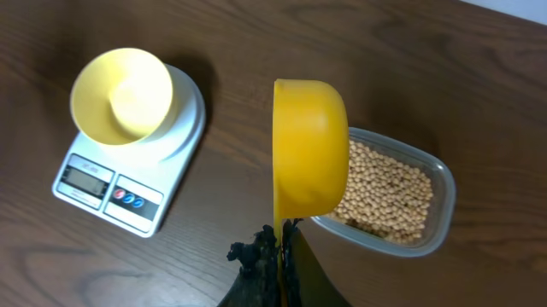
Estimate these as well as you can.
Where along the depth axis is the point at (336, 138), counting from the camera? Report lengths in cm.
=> 9.7 cm.
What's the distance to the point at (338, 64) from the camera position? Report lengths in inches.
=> 16.0 in.
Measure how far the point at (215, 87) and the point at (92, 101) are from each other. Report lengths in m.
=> 0.156 m.
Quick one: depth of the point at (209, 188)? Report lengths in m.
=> 0.375 m.
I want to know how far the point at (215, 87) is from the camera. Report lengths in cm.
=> 40.2 cm.
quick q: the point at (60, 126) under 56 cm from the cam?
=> Yes.
